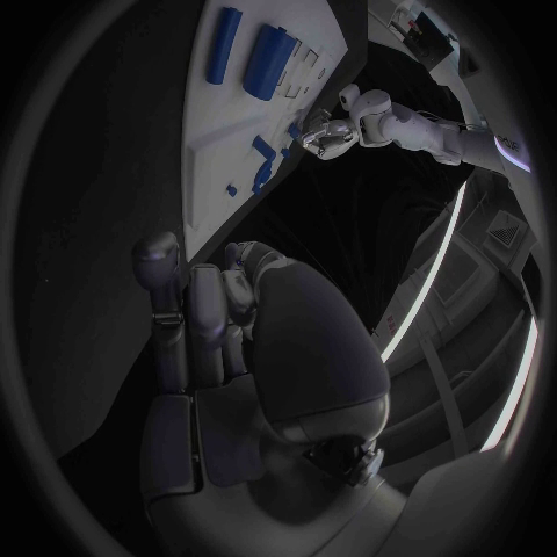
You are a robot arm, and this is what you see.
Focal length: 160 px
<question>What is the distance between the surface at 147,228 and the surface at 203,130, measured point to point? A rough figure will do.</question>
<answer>10 cm</answer>
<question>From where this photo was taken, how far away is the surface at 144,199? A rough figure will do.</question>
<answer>11 cm</answer>
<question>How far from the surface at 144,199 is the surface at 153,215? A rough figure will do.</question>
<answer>3 cm</answer>
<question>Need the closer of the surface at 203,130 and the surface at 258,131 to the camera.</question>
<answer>the surface at 203,130</answer>
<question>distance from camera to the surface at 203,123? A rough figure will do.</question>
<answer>11 cm</answer>
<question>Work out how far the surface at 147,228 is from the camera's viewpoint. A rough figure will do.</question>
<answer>14 cm</answer>
